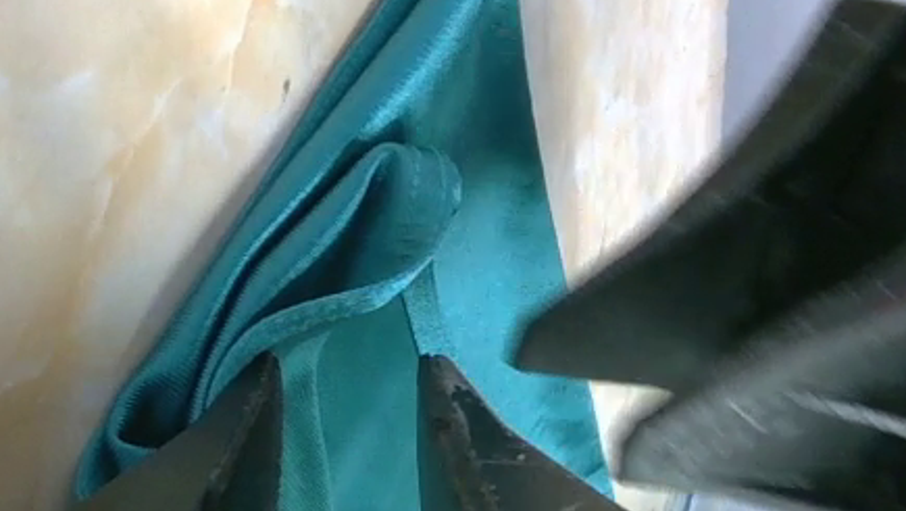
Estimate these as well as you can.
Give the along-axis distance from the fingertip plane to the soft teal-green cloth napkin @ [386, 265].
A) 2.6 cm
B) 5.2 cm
A) 2.6 cm
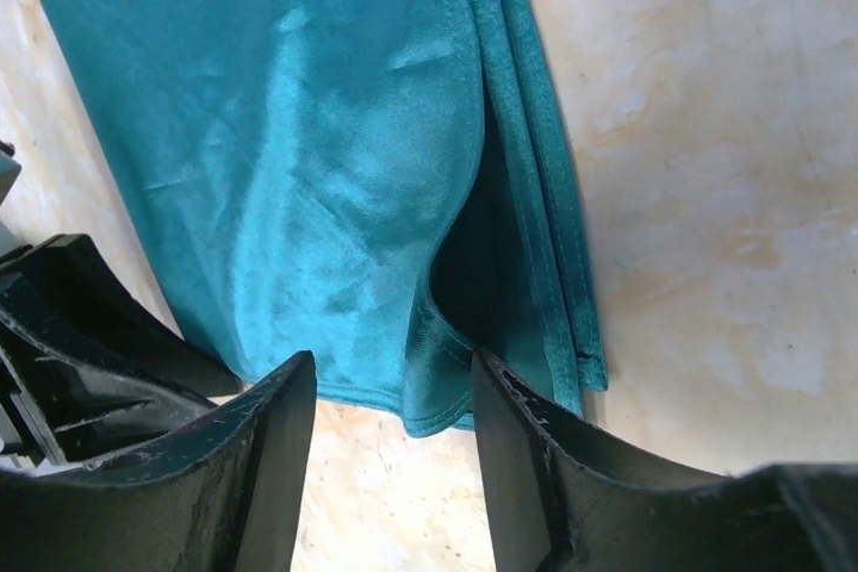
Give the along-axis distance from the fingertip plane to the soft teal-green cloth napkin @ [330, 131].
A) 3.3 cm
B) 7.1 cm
B) 7.1 cm
